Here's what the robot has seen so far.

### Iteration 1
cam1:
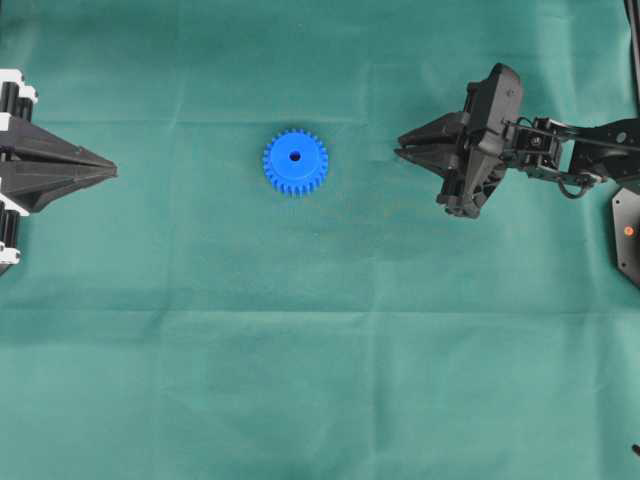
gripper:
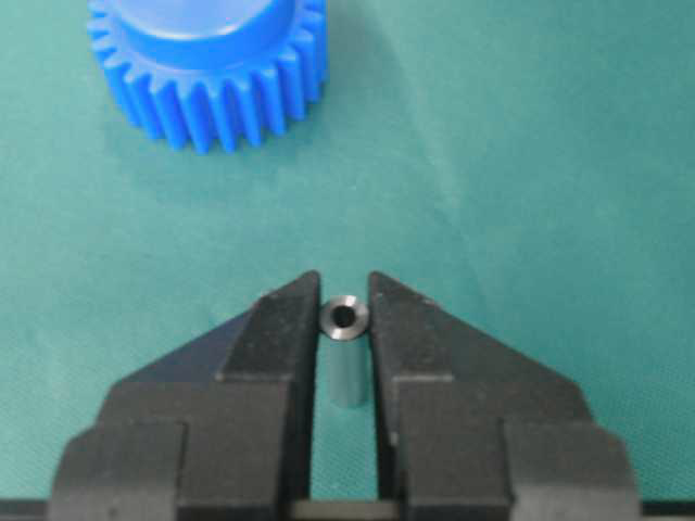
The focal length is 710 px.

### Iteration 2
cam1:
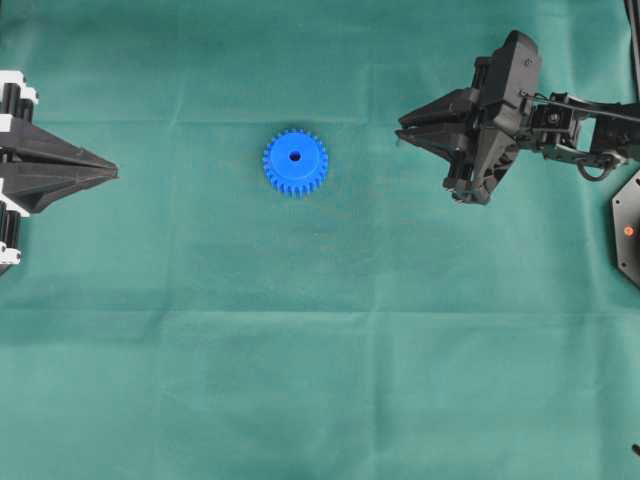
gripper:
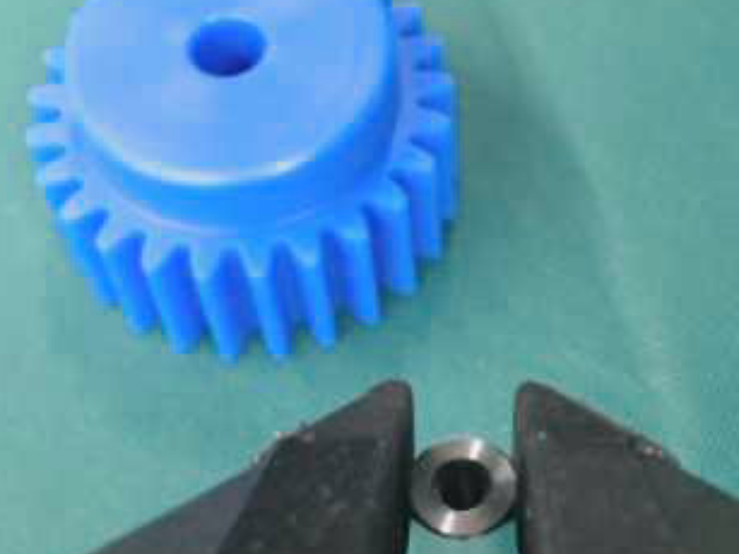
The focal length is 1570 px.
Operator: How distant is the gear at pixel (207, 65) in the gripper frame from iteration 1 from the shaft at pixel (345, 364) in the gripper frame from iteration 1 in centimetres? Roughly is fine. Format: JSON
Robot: {"estimate_cm": 11}
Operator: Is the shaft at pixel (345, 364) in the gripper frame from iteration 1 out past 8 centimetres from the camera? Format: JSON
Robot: {"estimate": true}
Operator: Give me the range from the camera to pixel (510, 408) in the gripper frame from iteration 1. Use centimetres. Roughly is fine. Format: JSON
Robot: {"estimate_cm": 9}
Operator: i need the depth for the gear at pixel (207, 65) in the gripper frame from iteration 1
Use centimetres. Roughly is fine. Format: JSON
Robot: {"estimate_cm": 22}
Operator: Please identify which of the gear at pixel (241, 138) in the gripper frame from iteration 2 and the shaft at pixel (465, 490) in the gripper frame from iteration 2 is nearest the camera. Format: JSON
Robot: {"estimate": "shaft"}
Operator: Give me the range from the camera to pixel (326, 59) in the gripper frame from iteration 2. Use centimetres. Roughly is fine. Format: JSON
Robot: {"estimate_cm": 28}
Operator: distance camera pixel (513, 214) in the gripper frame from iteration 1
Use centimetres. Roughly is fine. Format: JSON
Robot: {"estimate_cm": 23}
